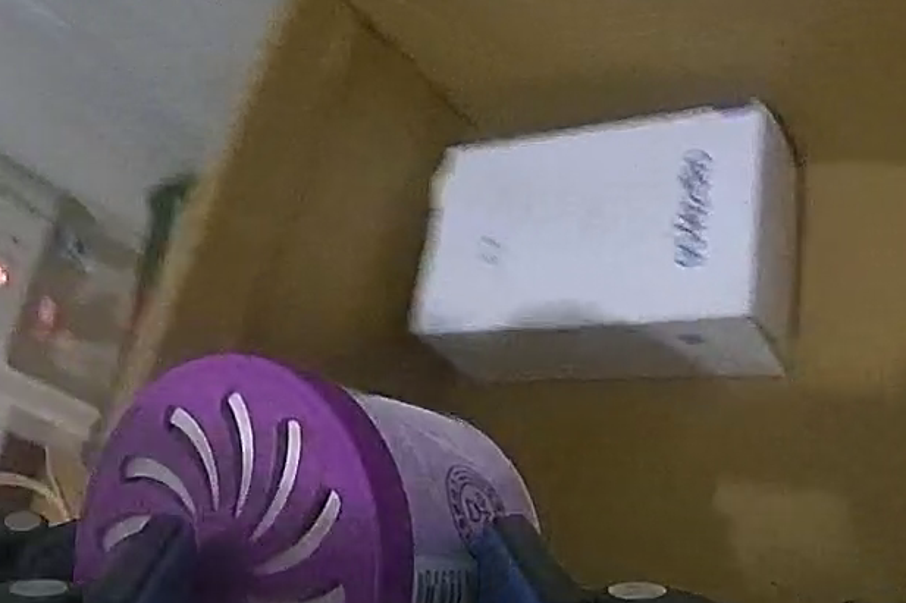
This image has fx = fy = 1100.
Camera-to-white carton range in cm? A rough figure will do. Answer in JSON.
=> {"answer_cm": 28}
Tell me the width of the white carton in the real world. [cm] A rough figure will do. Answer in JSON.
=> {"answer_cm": 7}
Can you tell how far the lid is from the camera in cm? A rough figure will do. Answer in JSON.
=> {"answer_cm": 13}
